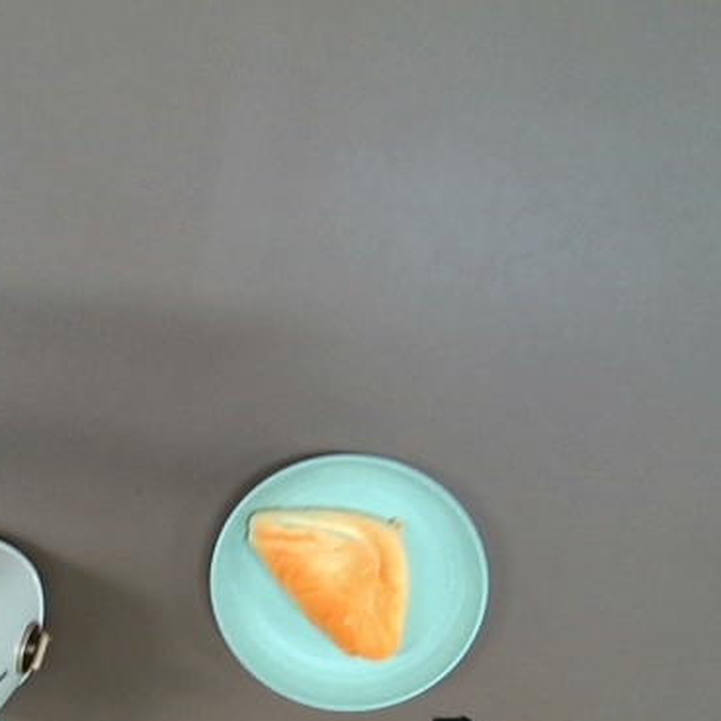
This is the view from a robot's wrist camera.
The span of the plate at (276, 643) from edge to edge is 20.2 cm.
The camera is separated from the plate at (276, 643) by 57.9 cm.
